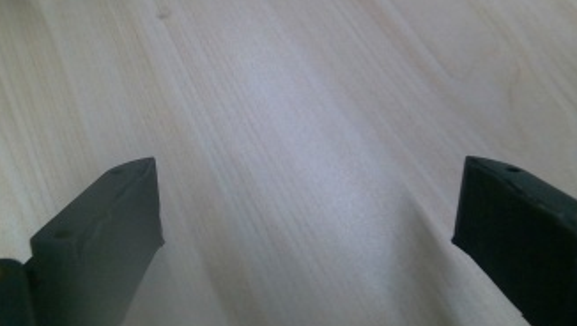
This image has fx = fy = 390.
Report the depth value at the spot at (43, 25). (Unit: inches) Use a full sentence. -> The range from the camera to the spot at (43, 25) is 5.7 inches.
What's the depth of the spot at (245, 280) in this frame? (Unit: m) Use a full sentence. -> The camera sees the spot at (245, 280) at a depth of 0.114 metres.
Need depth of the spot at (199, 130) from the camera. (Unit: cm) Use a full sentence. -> The estimated depth of the spot at (199, 130) from the camera is 13.1 centimetres.
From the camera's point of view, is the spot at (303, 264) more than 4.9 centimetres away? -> yes
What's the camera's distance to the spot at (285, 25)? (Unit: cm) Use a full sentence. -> From the lens, the spot at (285, 25) is about 14.6 centimetres away.
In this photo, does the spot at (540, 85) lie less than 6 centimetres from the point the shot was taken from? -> no
